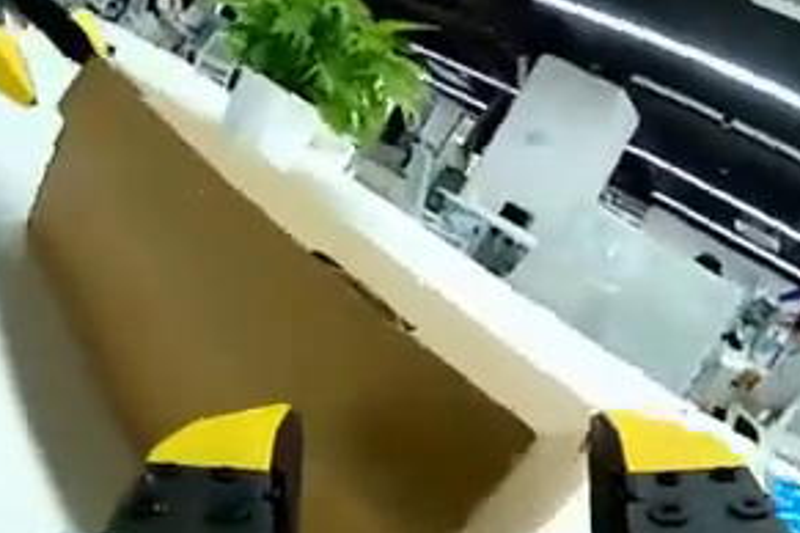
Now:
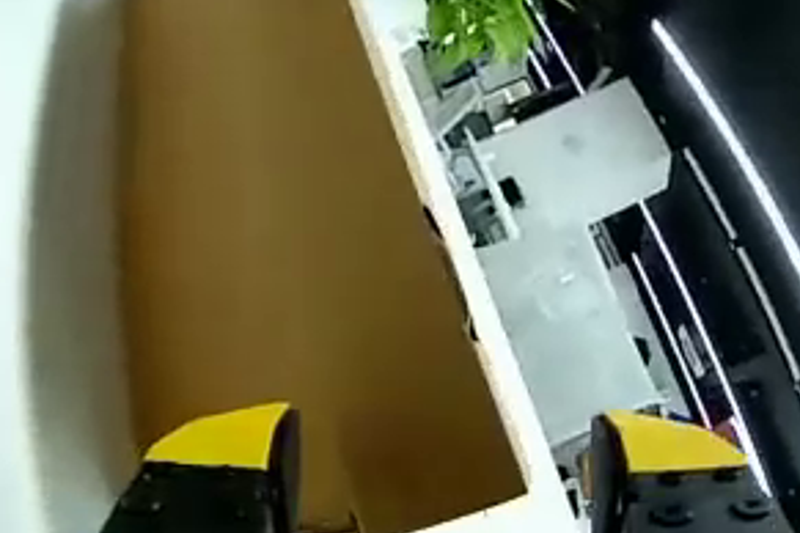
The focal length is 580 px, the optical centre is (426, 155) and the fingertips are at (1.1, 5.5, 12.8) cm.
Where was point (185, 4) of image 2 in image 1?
[83, 228]
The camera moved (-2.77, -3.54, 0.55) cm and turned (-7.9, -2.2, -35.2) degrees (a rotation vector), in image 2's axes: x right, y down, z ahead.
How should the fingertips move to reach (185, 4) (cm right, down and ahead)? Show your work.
In image 1: (83, 228)
Lens distortion: too large to triangulate
Depth: about 23.5 cm
Right of the camera: about -10.7 cm
Down from the camera: about -6.7 cm
From the fingertips = (right, down, depth) - fingertips = (-10.7, -6.7, 23.5) - (1.1, 5.5, 12.8) = (-11.8, -12.2, 10.7) cm
Would the fingertips close on that exact spot? no
